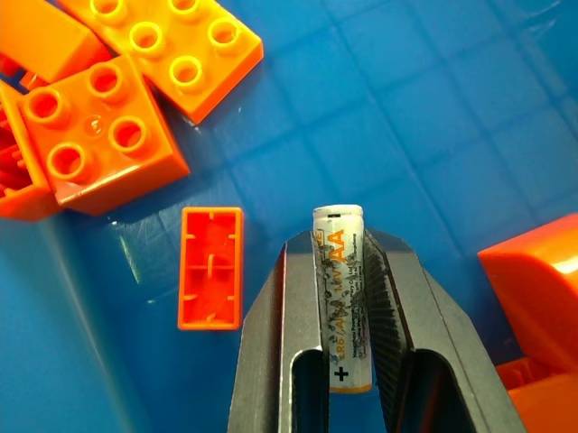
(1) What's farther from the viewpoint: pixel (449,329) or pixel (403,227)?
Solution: Pixel (403,227)
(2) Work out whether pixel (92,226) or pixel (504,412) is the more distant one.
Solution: Pixel (92,226)
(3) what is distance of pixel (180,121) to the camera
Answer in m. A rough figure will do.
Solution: Approx. 0.12 meters
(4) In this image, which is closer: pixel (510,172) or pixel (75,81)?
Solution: Pixel (75,81)
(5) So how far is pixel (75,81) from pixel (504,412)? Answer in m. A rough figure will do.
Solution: Approx. 0.12 meters
